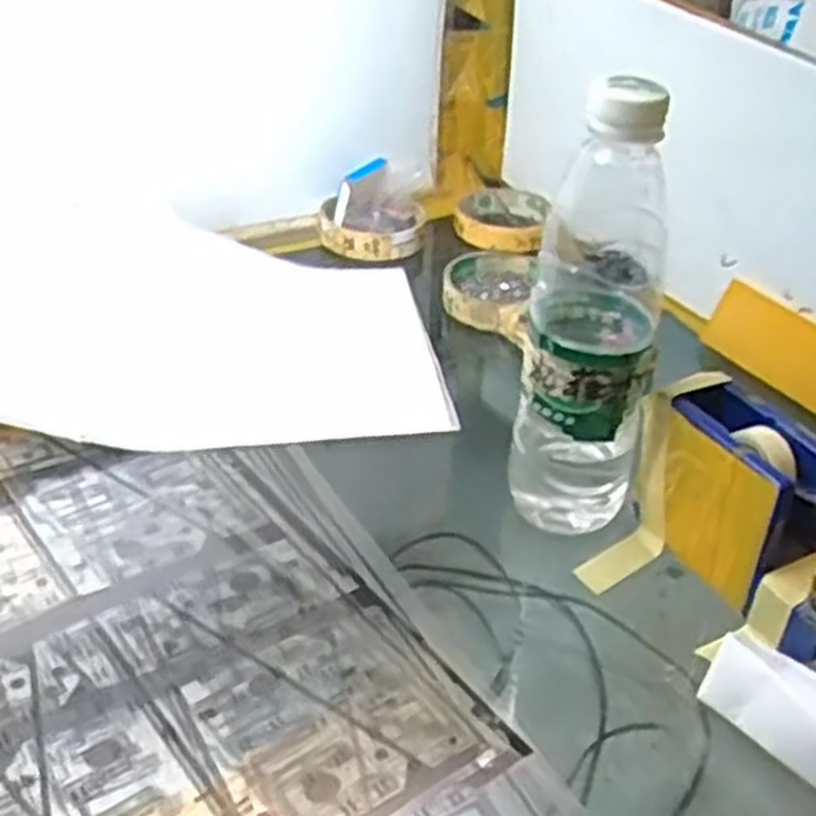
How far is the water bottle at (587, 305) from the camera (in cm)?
48.6
